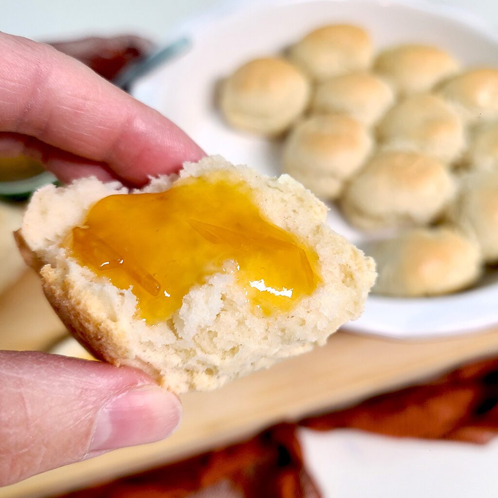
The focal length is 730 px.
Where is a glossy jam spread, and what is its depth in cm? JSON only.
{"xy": [193, 247], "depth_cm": 12.1}
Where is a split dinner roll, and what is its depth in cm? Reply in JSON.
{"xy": [214, 298], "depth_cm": 11.8}
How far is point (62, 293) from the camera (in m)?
0.119
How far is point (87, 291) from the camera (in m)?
0.118
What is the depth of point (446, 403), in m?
0.177
